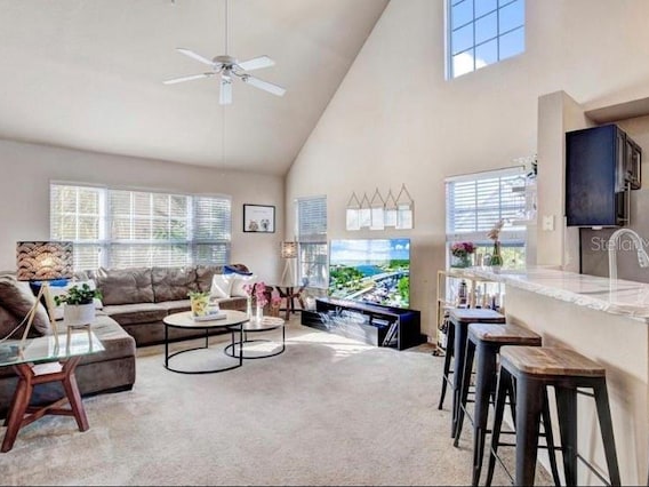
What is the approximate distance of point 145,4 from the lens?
147 inches

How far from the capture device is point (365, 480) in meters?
2.03

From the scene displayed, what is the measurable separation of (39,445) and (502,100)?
16.2ft

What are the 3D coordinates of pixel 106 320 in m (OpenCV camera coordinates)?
(-2.23, 0.79, 3.85)

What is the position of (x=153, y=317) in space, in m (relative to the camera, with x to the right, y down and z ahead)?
(-2.09, 0.90, 4.61)

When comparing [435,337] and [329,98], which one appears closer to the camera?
[435,337]

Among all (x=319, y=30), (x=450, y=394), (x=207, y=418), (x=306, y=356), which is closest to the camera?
(x=207, y=418)

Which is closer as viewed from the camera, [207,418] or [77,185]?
[207,418]

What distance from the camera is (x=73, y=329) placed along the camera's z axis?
330cm

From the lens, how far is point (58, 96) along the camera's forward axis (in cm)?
432

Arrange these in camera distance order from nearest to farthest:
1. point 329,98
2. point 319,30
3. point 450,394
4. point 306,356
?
point 450,394
point 306,356
point 319,30
point 329,98

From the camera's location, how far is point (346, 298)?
18.3ft

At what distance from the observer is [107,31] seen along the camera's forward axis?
3.85 m

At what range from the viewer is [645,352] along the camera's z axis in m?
1.40

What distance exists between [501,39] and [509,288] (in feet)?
9.94

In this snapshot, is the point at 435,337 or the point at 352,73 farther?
the point at 352,73

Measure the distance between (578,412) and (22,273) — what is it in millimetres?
3539

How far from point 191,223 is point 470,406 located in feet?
16.0

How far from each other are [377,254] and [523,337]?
319 centimetres

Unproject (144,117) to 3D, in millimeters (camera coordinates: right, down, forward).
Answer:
(-2390, -1673, 5008)

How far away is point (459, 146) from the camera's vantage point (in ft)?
14.9

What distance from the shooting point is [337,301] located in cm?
551

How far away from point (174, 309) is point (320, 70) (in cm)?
385
